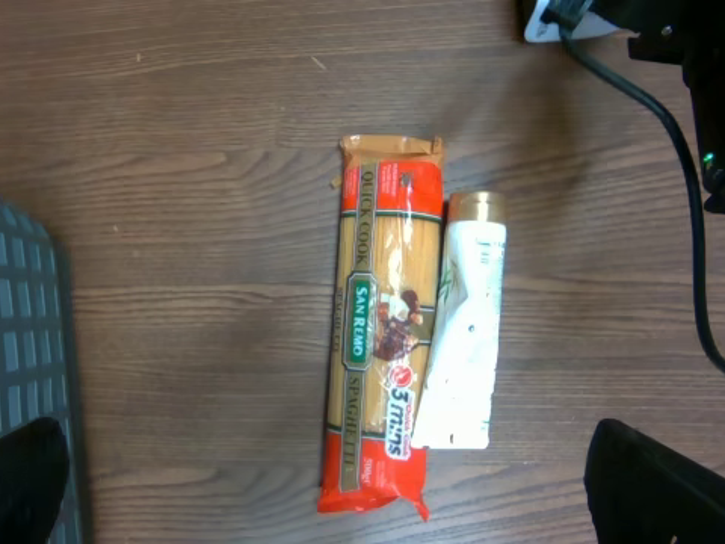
To center on the long packet @ (x=393, y=195), the arm must translate right.
Depth-wise, along the approach, the long packet @ (x=393, y=195) lies in front of the fingers by 32.4 cm.
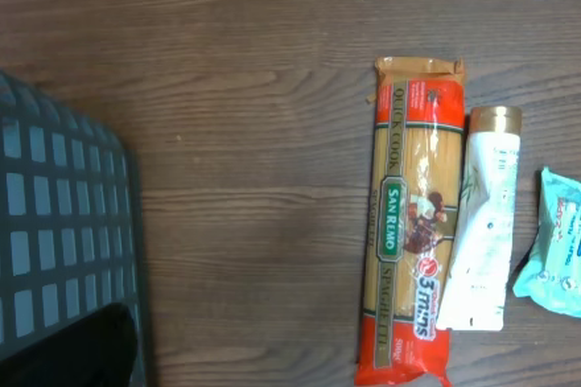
To center on the long spaghetti packet @ (x=413, y=197), the arm must translate right.
Depth-wise, along the approach, the long spaghetti packet @ (x=413, y=197) lies in front of the fingers by 28.1 cm.
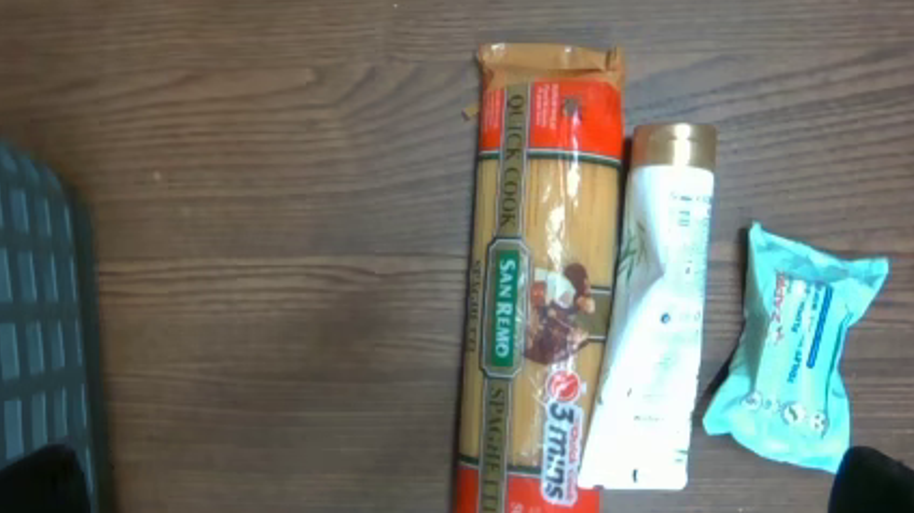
To center on the pasta bag @ (x=542, y=261), the arm must translate right.
Depth-wise, along the approach, the pale green wipes packet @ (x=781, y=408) lies in front of the fingers by 24.3 cm.
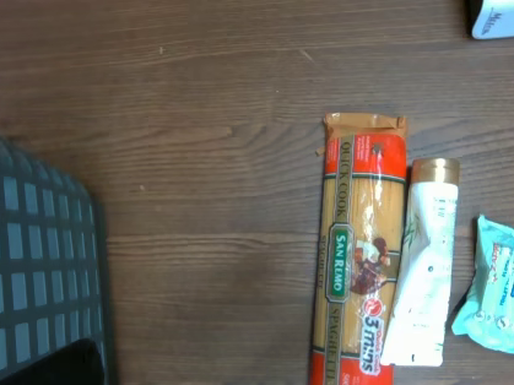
To center on the long spaghetti packet @ (x=361, y=232), the arm must translate right.
Depth-wise, along the approach, the long spaghetti packet @ (x=361, y=232) lies in front of the fingers by 28.7 cm.
